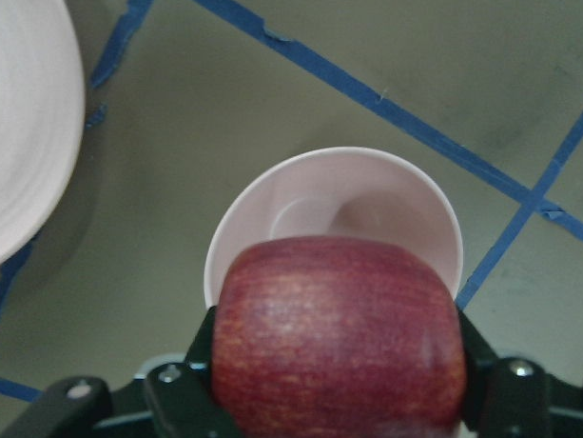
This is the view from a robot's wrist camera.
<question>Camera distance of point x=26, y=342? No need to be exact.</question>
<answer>24 centimeters</answer>
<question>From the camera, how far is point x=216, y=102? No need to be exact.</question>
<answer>22 centimeters</answer>
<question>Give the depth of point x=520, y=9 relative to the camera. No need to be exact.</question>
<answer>23 centimeters</answer>
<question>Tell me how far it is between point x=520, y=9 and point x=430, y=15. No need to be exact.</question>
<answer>5 centimeters</answer>
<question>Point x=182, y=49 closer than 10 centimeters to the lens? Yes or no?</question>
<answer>no</answer>
